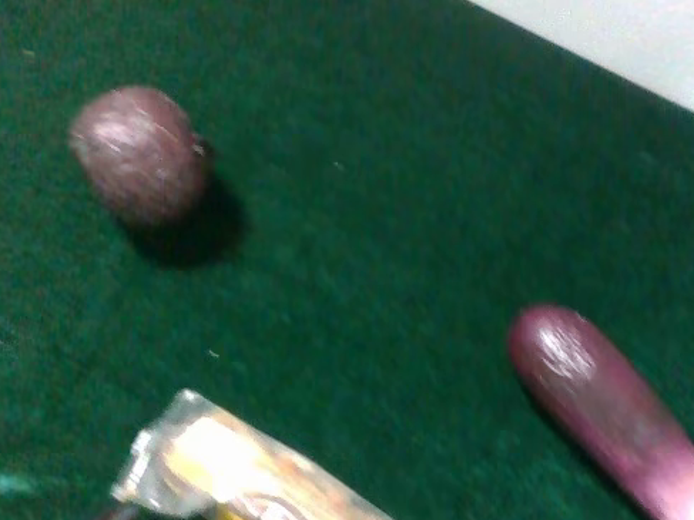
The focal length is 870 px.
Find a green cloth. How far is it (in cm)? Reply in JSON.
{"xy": [433, 174], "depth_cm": 45.5}
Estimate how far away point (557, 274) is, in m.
0.442
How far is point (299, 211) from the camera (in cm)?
43.6
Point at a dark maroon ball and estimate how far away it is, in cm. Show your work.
Location: (140, 153)
Endpoints: (93, 188), (189, 124)
Apparent span = √((189 − 93)² + (188 − 124)²) = 115 px
Actual span ≈ 5.0 cm
Depth = focal length × actual span / apparent span = 870 × 5.0 / 115 = 37.8 cm
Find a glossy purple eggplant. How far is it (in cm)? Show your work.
Location: (573, 371)
Endpoints: (632, 497), (691, 444)
Apparent span = √((691 − 632)² + (497 − 444)²) = 79 px
Actual span ≈ 3.4 cm
Depth = focal length × actual span / apparent span = 870 × 3.4 / 79 = 37.4 cm
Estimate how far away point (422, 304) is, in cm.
42.5
